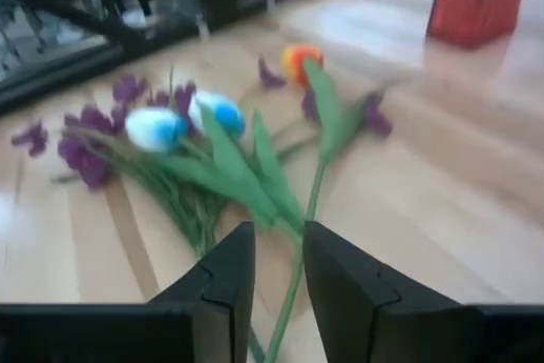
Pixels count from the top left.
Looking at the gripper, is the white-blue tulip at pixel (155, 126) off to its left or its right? left
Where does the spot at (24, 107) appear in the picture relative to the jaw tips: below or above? Above.
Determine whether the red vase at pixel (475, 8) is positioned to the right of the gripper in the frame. Yes.
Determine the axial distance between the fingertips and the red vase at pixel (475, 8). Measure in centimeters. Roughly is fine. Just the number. 21
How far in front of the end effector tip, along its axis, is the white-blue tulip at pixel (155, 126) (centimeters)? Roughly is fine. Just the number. 14
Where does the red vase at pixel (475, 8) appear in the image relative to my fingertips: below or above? Above.
